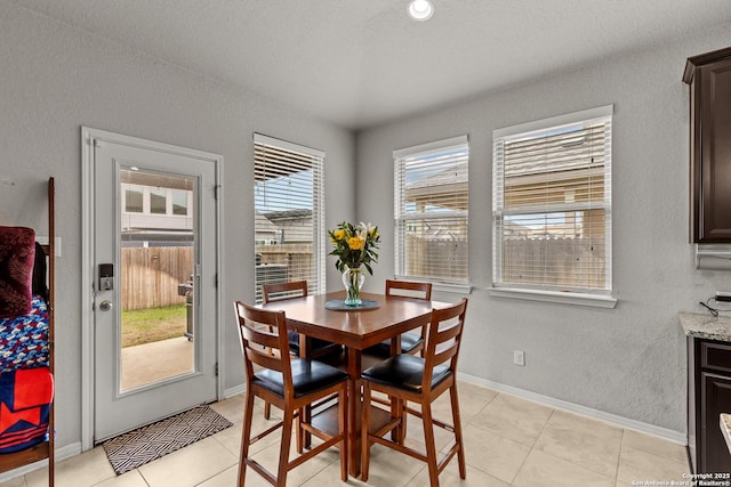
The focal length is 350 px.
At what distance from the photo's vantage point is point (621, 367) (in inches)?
100

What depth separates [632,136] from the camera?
2.50 metres

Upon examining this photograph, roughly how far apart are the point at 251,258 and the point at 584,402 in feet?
9.72

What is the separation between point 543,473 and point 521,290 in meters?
1.38

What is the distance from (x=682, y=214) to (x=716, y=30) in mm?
1176

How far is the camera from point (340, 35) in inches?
91.0

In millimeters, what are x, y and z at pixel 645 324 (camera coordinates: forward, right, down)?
(2455, 1966, 569)

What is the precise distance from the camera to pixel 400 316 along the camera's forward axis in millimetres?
2010

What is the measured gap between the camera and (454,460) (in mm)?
2154

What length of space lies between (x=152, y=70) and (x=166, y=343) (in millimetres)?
2035

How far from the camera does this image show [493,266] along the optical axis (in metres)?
3.18

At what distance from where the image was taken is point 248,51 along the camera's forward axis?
249 cm

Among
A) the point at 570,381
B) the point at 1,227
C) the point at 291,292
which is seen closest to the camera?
the point at 1,227

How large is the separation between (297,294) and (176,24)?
241cm

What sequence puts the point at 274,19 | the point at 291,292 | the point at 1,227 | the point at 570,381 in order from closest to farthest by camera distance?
the point at 1,227 < the point at 274,19 < the point at 570,381 < the point at 291,292

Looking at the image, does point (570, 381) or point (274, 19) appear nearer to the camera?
point (274, 19)

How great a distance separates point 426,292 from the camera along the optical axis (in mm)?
2801

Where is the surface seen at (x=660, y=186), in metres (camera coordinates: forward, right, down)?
(2.39, 2.02, -0.39)

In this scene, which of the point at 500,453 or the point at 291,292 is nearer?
the point at 500,453

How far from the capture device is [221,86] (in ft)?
9.61

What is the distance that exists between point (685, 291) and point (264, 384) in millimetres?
2714

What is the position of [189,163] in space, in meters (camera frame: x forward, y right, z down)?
(2.75, -1.38, -0.63)
